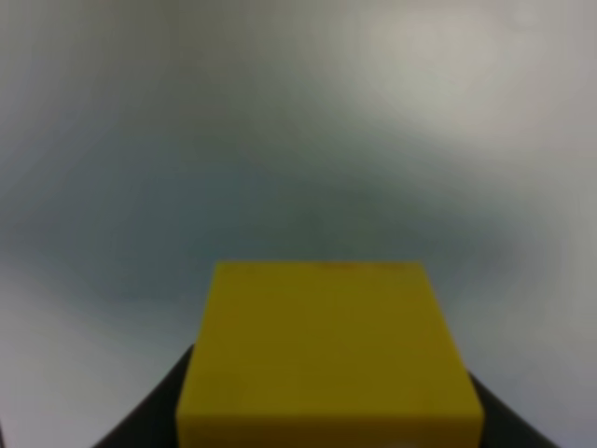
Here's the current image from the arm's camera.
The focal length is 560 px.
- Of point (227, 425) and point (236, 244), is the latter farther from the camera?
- yes
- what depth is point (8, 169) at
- 14.9 centimeters
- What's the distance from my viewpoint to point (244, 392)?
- 8.0 centimeters
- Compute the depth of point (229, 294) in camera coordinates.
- 10.1 centimeters
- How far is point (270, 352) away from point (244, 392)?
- 0.9 centimeters
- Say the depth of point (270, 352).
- 8.8 centimeters
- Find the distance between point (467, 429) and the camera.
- 7.9 centimeters
